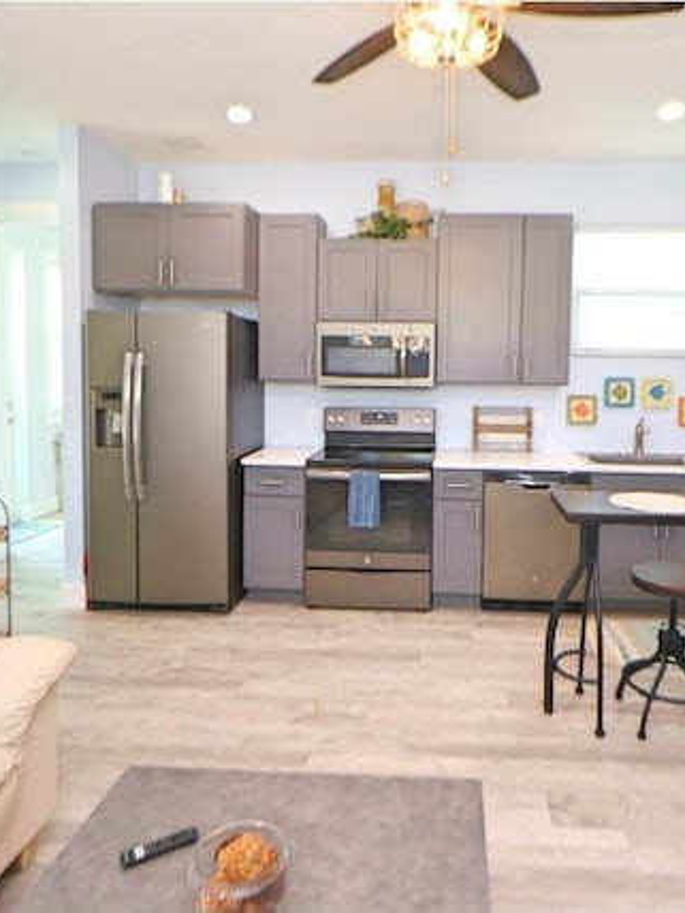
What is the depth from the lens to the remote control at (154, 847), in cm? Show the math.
Edges: (119, 862), (199, 831)
Actual size parallel to the image plane ≈ 17.5 cm
Apparent size = √((199 − 119)² + (862 − 831)²) = 86 px
Focal length ≈ 770 px
Depth = focal length × actual size / apparent size = 770 × 17.5 / 86 = 156.7 cm
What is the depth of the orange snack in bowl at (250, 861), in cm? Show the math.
Edges: (214, 858), (279, 858)
Actual size parallel to the image plane ≈ 12.0 cm
Apparent size = 279 − 214 = 65 px
Depth = focal length × actual size / apparent size = 770 × 12.0 / 65 = 142.2 cm
